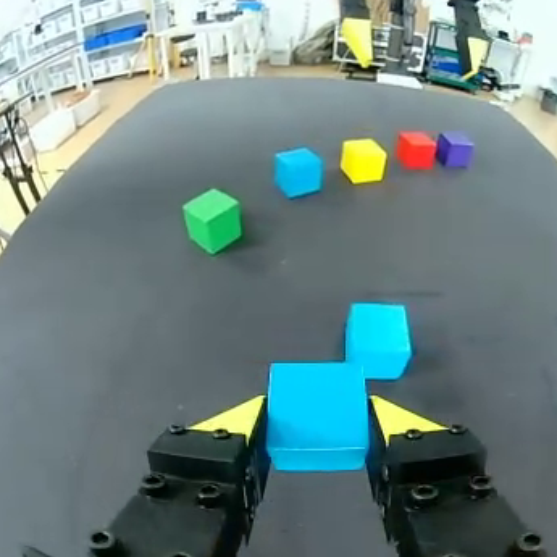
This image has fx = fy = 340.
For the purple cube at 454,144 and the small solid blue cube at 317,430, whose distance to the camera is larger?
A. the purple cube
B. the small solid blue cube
A
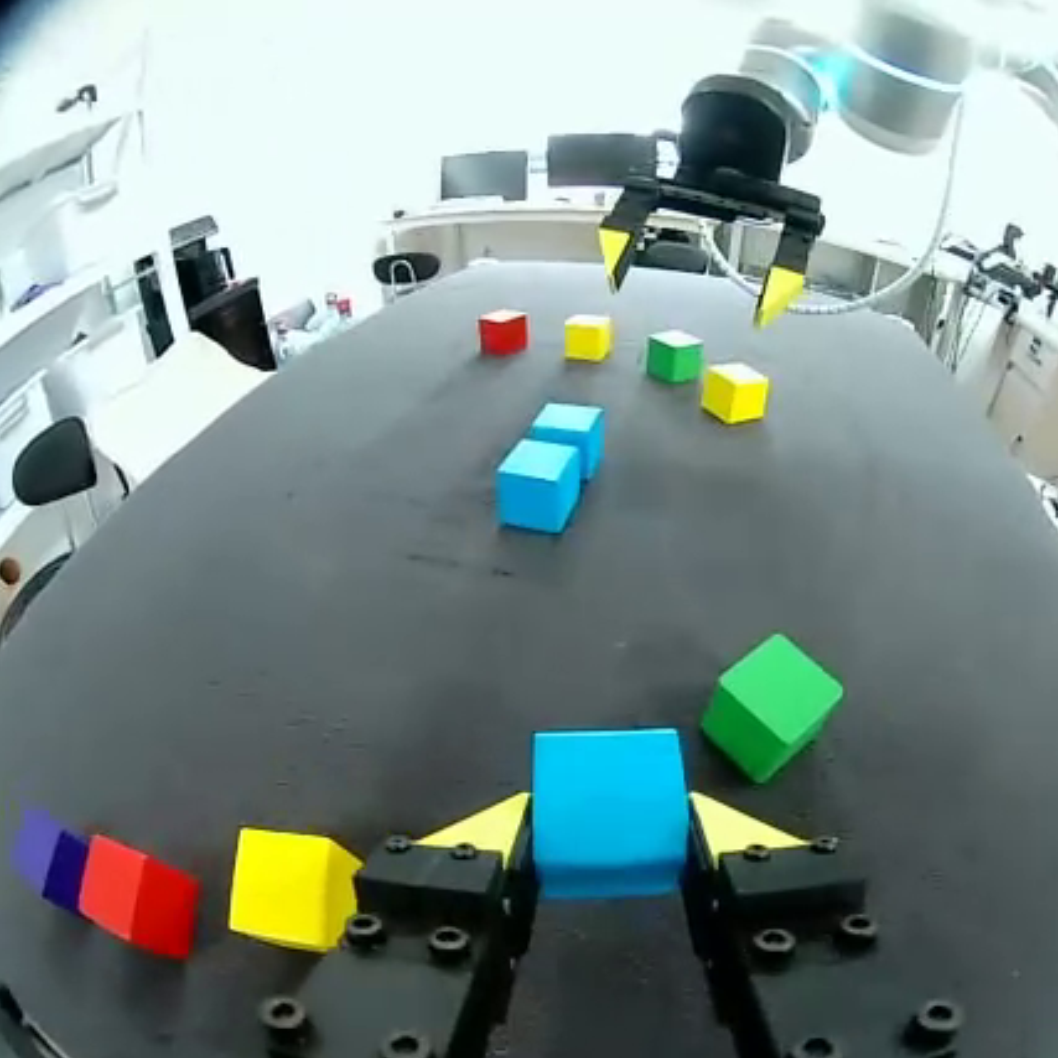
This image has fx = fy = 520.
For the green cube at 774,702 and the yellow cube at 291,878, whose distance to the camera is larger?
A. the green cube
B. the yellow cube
A
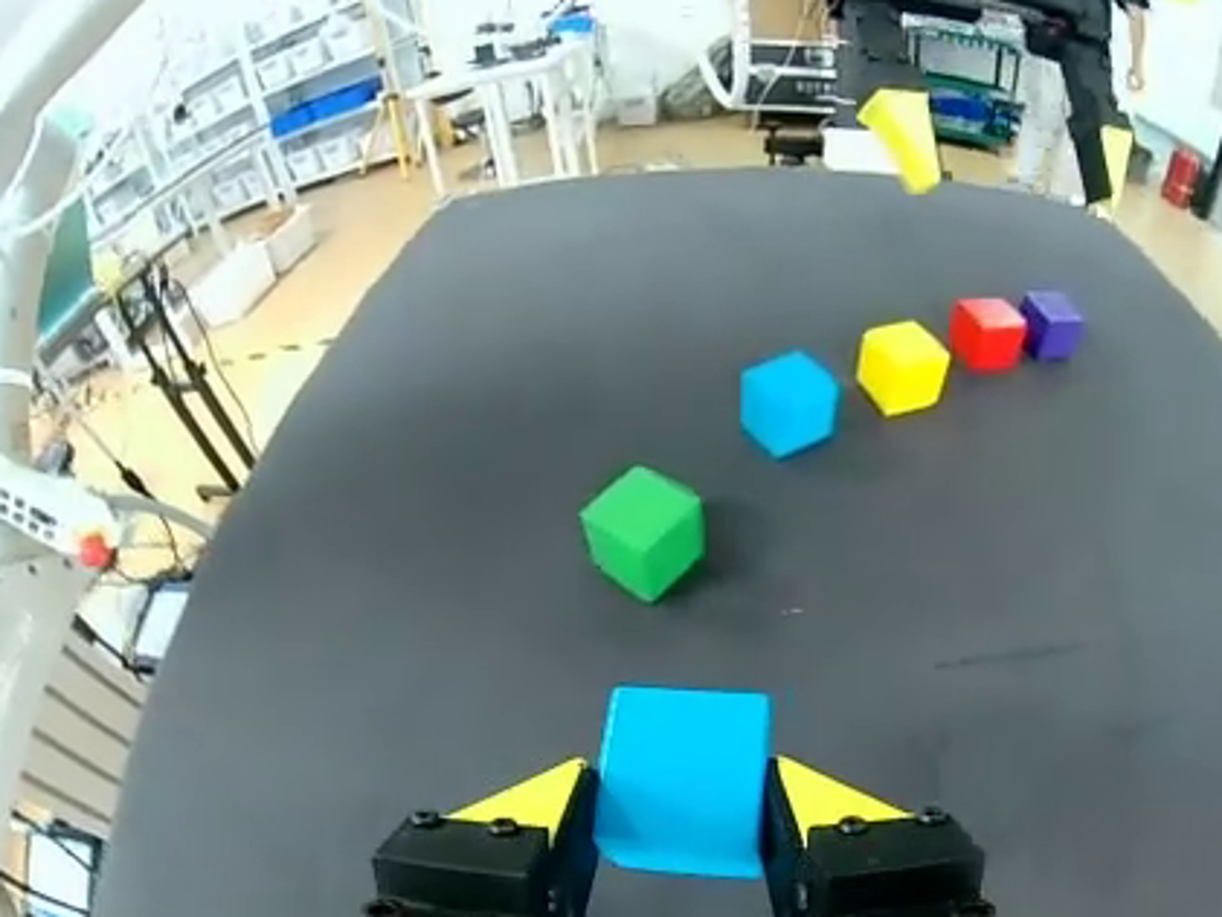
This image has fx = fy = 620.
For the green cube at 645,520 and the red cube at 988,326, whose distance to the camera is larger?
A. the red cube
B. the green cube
A
